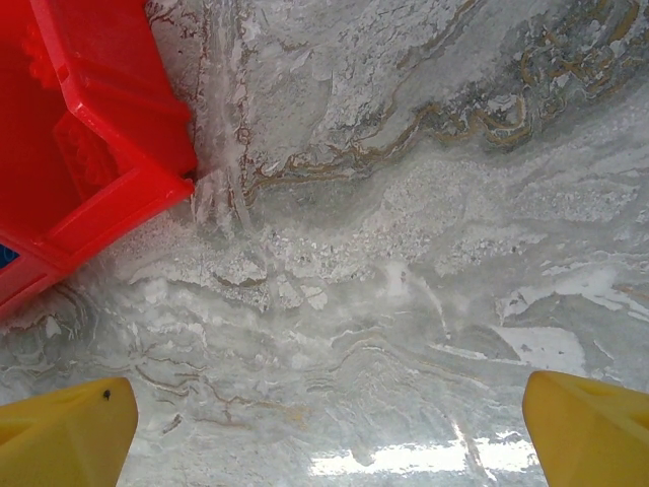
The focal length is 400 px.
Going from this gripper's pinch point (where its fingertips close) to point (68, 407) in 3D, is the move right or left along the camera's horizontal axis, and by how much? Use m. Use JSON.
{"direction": "left", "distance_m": 0.050}

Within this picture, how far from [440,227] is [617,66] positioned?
0.090 m

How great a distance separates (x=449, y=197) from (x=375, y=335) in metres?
0.077

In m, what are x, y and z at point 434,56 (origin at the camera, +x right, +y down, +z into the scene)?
(0.050, -0.086, 0.180)

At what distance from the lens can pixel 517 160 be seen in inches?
6.57

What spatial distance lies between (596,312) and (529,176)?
61 millimetres

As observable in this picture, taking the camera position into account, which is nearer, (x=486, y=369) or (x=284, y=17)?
(x=486, y=369)

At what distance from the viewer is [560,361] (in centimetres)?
16.3

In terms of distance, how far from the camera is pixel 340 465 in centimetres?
21.3

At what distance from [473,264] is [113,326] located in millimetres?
259

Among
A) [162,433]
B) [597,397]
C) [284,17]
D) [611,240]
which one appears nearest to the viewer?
[597,397]

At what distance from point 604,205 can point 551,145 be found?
31mm

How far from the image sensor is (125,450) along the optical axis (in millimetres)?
91

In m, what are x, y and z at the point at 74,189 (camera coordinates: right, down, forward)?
(-0.169, -0.037, 0.264)

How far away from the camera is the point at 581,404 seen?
7.4 cm

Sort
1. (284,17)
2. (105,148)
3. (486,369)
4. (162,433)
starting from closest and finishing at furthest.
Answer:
1. (486,369)
2. (284,17)
3. (105,148)
4. (162,433)

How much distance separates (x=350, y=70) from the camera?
0.199 meters

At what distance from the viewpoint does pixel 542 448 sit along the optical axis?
8.8cm

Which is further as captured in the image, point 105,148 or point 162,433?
point 162,433

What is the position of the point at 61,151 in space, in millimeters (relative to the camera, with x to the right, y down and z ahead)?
(-179, -63, 265)

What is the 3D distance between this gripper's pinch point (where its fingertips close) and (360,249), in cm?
11.4

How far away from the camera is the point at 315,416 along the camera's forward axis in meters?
0.218

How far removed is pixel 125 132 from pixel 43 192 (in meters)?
0.106

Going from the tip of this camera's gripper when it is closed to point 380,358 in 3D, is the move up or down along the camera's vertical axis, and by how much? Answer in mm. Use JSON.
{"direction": "down", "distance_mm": 22}

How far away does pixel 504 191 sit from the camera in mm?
170

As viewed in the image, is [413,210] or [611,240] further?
[413,210]

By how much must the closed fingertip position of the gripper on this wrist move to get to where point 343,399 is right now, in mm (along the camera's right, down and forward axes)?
(8, 47, 117)
